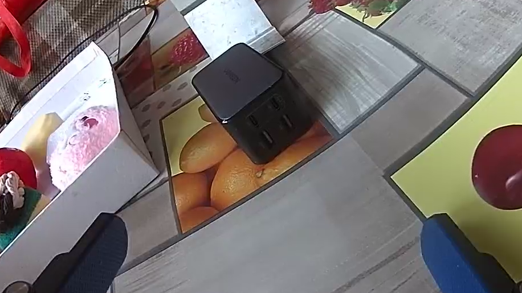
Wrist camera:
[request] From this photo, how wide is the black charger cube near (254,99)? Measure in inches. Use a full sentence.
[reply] Side to side, the width of the black charger cube near (254,99) is about 1.6 in.
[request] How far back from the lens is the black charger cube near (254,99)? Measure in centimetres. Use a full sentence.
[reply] Measured from the camera, the black charger cube near (254,99) is 16.7 cm away.
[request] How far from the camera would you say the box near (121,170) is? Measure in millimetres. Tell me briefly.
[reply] The box near (121,170) sits 202 mm from the camera.
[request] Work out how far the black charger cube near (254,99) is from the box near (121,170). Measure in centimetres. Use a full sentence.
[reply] Measured in 3D, the distance from the black charger cube near (254,99) to the box near (121,170) is 10.2 cm.
